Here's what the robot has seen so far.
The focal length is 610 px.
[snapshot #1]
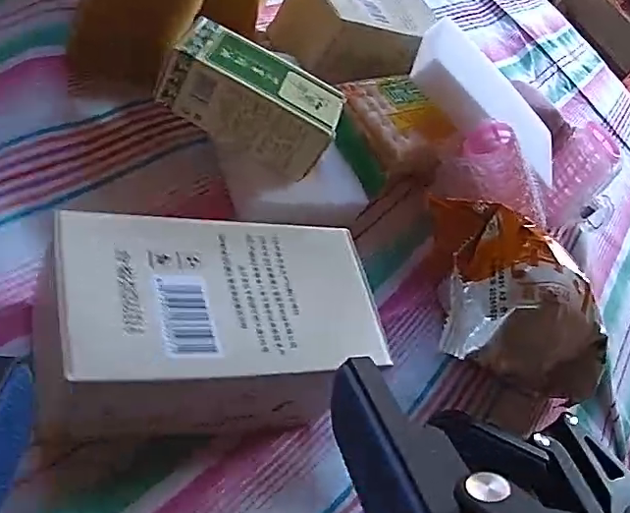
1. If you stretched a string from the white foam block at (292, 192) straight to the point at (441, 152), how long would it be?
86 mm.
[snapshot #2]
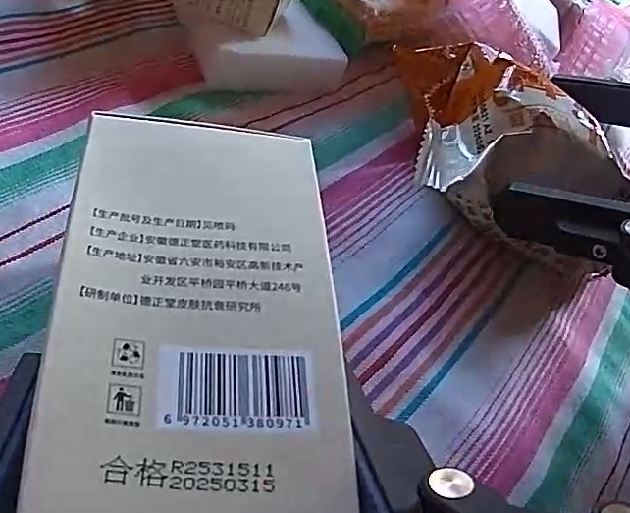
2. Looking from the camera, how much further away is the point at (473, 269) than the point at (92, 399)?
129 mm.
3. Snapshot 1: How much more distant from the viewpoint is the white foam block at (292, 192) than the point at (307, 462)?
46 mm.
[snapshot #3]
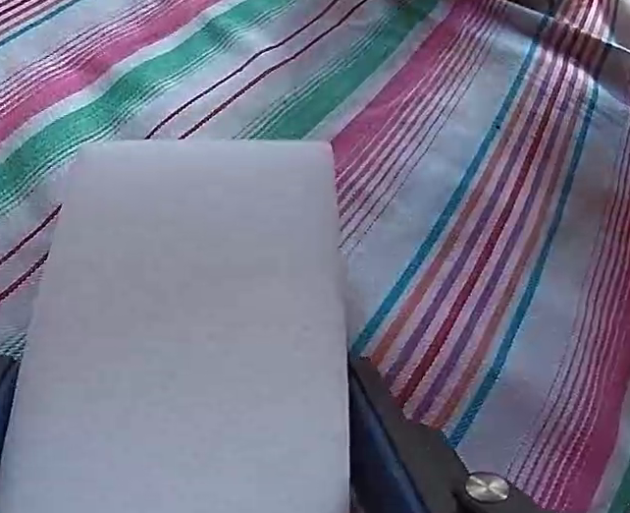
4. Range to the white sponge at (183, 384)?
99 mm.
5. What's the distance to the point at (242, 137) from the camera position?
169 mm.
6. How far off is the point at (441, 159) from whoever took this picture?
181 mm.
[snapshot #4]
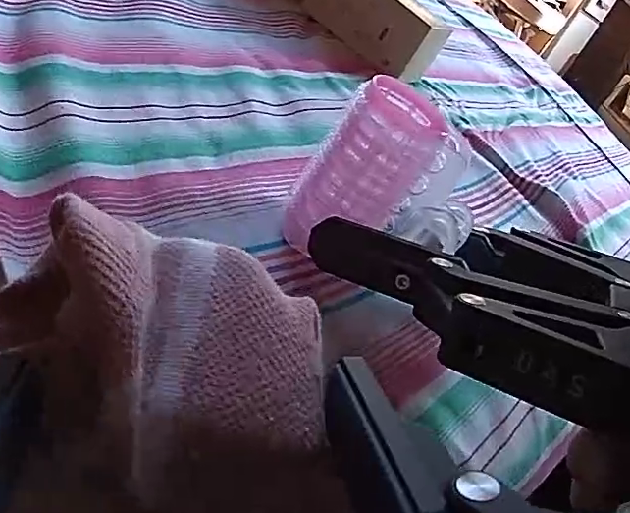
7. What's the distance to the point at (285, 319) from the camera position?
124 mm.
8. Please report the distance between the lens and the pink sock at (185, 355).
113 mm.
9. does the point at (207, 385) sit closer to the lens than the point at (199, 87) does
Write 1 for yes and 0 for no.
1
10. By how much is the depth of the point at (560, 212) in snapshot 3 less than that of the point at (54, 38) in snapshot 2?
39 mm.
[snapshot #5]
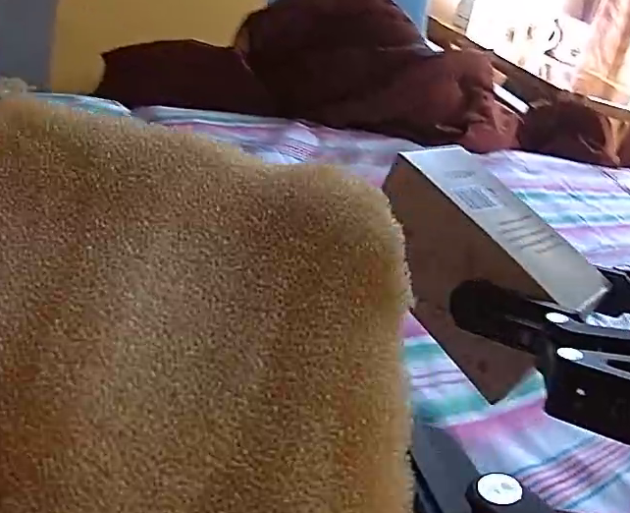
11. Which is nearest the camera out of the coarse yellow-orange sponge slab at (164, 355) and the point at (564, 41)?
The coarse yellow-orange sponge slab at (164, 355).
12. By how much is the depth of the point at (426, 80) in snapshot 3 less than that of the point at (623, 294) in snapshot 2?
36 mm.
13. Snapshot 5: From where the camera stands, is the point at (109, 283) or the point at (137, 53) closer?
The point at (109, 283).
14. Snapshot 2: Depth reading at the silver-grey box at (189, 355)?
92 mm.
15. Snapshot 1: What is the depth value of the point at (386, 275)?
274 mm.
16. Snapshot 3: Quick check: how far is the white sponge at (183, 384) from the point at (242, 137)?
90 mm.
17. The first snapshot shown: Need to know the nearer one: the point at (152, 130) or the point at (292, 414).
The point at (292, 414).
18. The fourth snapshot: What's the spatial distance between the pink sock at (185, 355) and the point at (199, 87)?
184 mm.
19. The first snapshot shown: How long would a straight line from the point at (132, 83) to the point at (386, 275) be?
148 mm.
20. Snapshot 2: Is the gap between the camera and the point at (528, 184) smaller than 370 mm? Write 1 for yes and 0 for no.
1
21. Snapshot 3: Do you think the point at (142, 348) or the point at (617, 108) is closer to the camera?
The point at (142, 348).
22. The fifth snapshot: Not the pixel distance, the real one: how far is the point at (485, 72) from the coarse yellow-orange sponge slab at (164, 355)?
651 mm.
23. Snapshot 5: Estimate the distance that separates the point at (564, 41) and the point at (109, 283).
1739 mm.
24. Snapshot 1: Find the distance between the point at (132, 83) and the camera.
264 mm.
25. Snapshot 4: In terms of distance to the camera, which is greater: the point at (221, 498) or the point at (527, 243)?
The point at (527, 243).
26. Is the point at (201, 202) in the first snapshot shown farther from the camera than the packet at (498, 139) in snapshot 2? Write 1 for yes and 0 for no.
1
